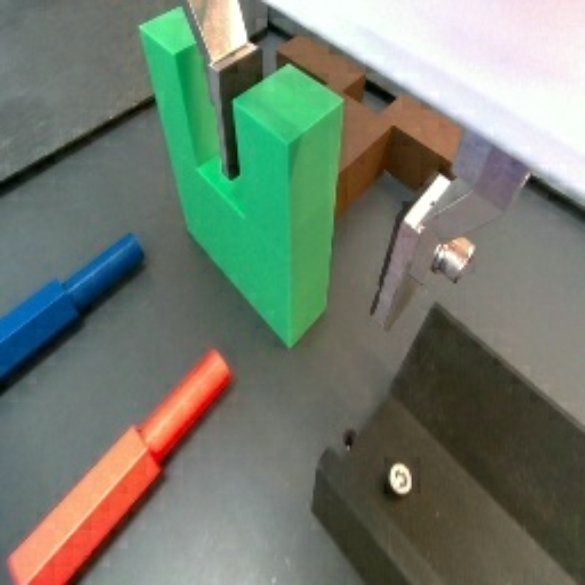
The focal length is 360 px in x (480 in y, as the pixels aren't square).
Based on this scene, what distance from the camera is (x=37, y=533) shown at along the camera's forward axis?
0.136 m

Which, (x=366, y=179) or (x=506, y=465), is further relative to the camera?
(x=366, y=179)

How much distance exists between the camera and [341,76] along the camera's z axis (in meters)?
0.275

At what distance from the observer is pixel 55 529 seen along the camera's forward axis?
0.450 ft

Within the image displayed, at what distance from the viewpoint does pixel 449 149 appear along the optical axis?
0.231 metres

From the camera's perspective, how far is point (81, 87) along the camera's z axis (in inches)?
11.14

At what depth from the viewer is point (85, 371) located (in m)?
0.192

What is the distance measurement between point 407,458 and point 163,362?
0.425 ft

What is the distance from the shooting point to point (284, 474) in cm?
16.6

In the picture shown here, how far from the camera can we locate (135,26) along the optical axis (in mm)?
303

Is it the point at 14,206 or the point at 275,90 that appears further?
the point at 14,206

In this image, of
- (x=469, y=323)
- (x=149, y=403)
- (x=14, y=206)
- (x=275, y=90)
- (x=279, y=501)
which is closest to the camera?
(x=275, y=90)

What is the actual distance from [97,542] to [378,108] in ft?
0.975

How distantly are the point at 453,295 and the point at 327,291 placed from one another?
2.96 inches

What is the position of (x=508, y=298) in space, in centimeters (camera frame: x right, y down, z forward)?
(13.3, 0.1, 21.2)

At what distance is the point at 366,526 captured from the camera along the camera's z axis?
0.112 m

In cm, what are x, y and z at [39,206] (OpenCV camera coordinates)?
(-17.6, -4.8, 25.5)

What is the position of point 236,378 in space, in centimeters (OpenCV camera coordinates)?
(-2.6, 3.3, 19.0)

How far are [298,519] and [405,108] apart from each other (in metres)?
0.214

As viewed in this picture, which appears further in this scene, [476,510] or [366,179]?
[366,179]

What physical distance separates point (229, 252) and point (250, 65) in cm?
7.6

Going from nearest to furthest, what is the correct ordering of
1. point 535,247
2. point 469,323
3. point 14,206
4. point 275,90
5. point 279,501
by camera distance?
point 275,90 < point 279,501 < point 469,323 < point 535,247 < point 14,206

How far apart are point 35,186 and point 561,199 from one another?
37.9 cm
